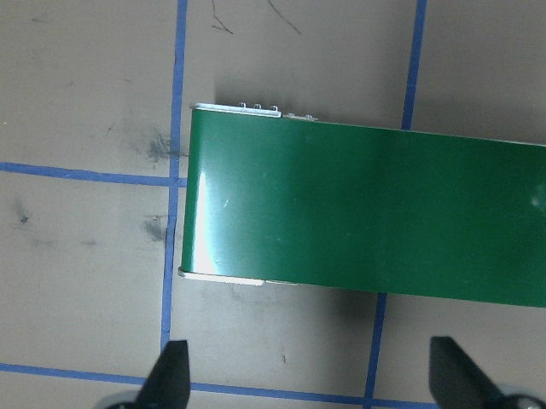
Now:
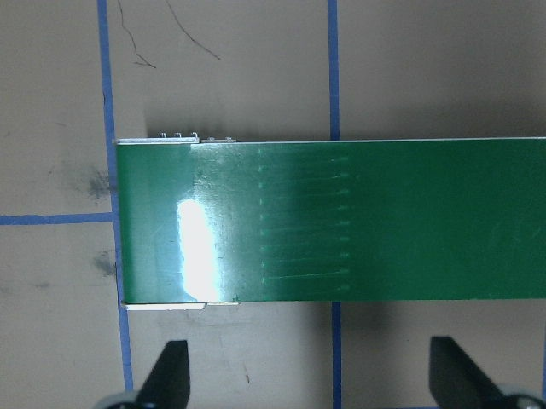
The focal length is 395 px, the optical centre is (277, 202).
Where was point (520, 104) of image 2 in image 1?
out of view
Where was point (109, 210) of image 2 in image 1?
[166, 174]
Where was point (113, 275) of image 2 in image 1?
[162, 241]
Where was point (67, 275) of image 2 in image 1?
[116, 236]
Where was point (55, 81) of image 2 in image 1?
[126, 35]
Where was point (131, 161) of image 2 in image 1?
[209, 128]
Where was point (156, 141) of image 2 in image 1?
[237, 110]
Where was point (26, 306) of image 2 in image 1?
[70, 262]
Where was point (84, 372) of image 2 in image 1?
[120, 334]
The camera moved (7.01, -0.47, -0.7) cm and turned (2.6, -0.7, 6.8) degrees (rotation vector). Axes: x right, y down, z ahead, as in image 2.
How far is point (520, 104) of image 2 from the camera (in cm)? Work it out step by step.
Same point in image 1: out of view, so can't triangulate
Depth by eye ≈ 42.3 cm
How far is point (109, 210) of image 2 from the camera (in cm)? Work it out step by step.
Same point in image 1: (166, 174)
Lens distortion: small
Without the rotation = (166, 174) rotated by (-2.6, 0.7, -6.8) degrees = (170, 205)
Shift in x = 170 − 109 = 61 px
Pixels from centre = 170 − 277 = -107 px
Depth = (focal length × move right − pixels from centre × move ahead) ÷ shift = (395 × 7.01 − (-107) × (-0.7)) ÷ 61 = (2768.95 − 74.9) ÷ 61 = 2694.05 ÷ 61 = 44.2 cm
